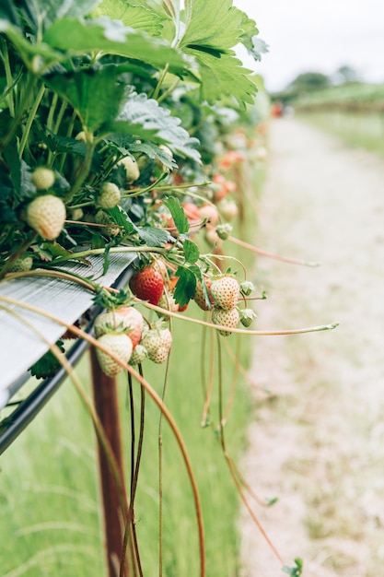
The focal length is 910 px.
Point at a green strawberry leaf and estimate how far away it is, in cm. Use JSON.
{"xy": [112, 42], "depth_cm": 52.4}
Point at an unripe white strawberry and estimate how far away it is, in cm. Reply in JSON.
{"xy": [121, 323], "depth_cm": 63.3}
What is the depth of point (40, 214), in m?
0.584
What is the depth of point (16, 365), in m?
0.526
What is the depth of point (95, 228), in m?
0.754
